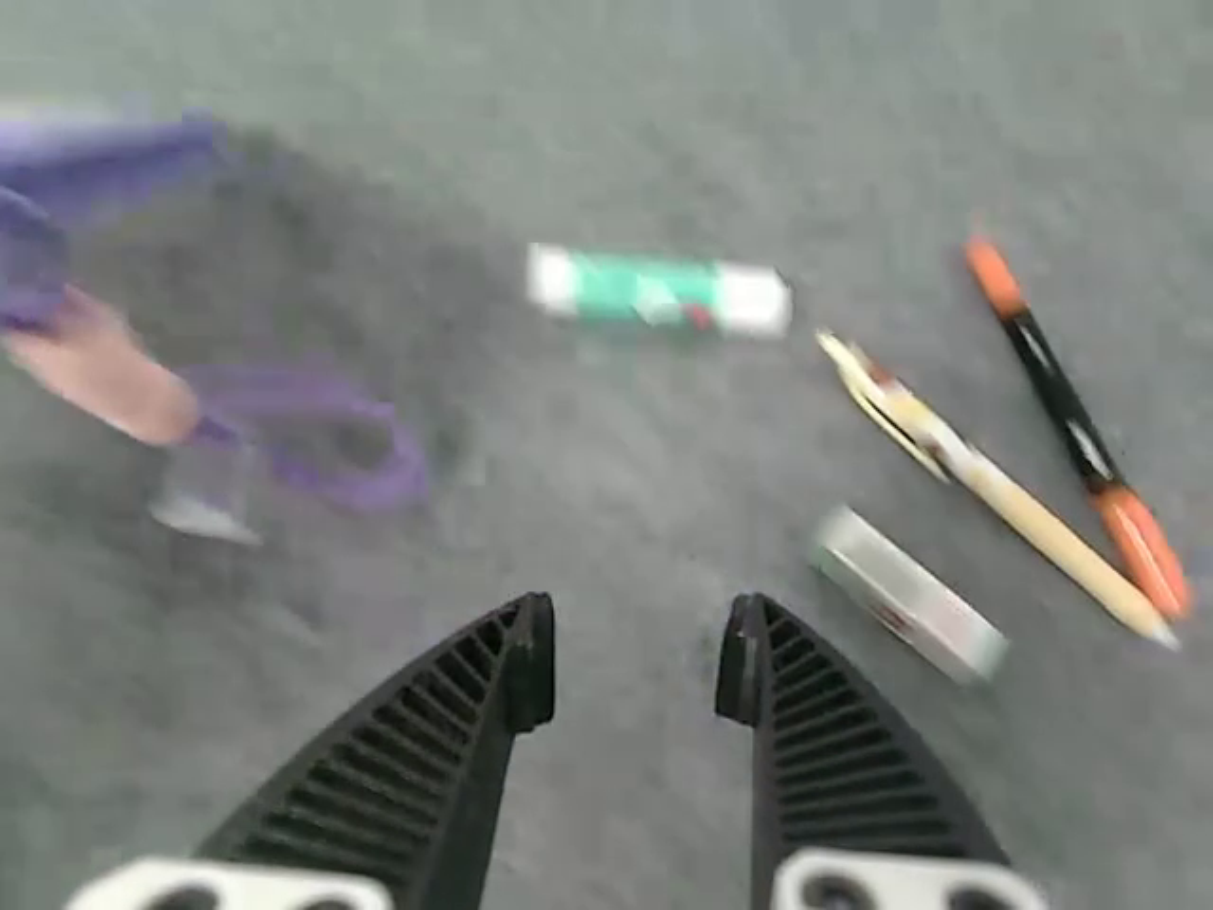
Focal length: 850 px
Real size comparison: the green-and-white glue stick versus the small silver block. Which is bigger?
green-and-white glue stick
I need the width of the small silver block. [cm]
2.3
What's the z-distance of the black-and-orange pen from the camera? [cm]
28.0
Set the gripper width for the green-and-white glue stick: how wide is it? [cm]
2.2
